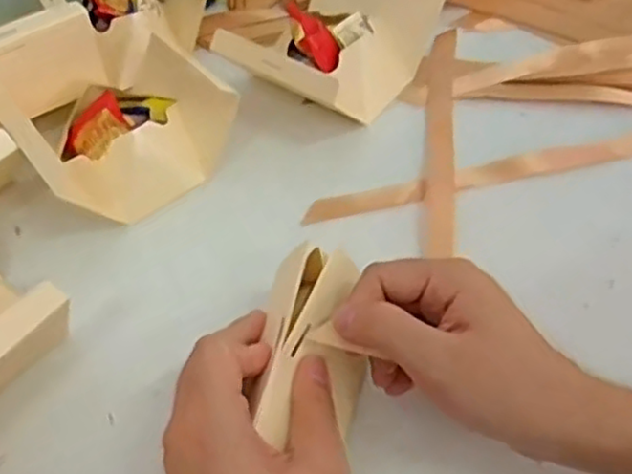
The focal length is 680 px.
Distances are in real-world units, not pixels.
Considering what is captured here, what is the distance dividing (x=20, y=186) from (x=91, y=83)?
3.99 inches

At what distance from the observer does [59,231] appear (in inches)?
20.07

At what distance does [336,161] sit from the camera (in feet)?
1.790

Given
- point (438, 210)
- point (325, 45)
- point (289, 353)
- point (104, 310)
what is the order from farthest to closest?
point (325, 45)
point (438, 210)
point (104, 310)
point (289, 353)

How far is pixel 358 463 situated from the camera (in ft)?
1.257

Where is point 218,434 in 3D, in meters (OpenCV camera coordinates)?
(-0.045, 0.090, 0.309)

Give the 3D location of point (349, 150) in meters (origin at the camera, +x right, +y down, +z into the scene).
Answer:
(0.027, -0.071, 0.554)

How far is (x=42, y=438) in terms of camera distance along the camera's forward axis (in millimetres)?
408

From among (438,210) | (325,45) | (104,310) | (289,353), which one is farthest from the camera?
(325,45)

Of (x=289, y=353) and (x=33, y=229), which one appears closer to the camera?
(x=289, y=353)

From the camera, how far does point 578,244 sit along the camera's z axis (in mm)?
479

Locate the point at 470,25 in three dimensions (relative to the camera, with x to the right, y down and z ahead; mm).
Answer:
(151, -208, 672)

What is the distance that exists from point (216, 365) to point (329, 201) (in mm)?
216

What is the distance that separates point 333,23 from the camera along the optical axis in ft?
2.008

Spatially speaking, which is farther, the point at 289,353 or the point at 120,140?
the point at 120,140

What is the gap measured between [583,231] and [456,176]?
106 millimetres

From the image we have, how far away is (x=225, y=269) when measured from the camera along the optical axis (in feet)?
1.578

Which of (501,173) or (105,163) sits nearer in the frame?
(105,163)

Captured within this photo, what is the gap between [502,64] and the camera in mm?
607

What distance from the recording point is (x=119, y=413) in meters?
0.415

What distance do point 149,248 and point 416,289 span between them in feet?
0.707

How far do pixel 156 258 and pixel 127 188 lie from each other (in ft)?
0.195

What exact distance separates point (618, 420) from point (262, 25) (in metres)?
0.484
